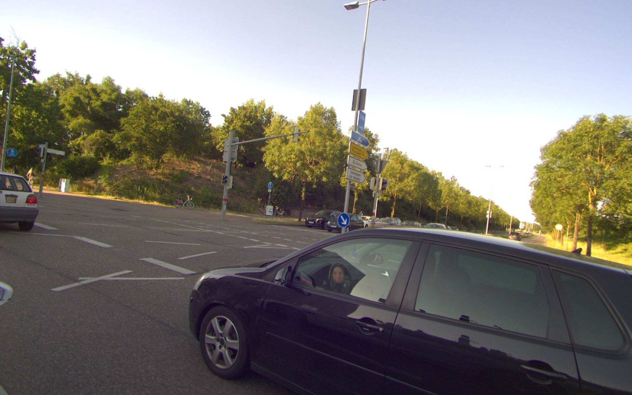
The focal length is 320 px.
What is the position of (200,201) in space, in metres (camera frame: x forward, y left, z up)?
(31.55, 11.38, 0.42)

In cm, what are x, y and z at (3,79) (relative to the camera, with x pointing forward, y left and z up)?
(2539, 2453, 954)

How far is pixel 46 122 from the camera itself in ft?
87.2

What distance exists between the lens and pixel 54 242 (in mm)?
7471

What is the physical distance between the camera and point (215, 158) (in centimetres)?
4959

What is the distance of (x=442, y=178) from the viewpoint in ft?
222

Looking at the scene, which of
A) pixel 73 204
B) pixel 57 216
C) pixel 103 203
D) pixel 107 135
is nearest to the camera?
pixel 57 216

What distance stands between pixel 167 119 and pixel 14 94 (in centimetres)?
1210

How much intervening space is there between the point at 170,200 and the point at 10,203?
23.9 m

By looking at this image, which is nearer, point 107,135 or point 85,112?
point 107,135

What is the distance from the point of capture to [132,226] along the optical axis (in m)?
12.1

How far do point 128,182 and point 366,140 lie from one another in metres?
27.0

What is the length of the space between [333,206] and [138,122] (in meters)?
30.2

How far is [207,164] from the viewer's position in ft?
138

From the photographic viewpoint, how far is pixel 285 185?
39.7 metres

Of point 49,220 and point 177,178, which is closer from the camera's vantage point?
point 49,220

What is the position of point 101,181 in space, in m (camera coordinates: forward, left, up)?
(31.54, 21.01, 2.28)

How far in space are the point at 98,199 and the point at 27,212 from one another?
21024 millimetres

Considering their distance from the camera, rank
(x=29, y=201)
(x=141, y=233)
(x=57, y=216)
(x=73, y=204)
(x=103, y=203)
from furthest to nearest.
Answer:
(x=103, y=203)
(x=73, y=204)
(x=57, y=216)
(x=141, y=233)
(x=29, y=201)

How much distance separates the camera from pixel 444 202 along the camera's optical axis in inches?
2521

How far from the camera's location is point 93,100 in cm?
4270

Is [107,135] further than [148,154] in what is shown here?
Yes

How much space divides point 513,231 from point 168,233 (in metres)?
56.2
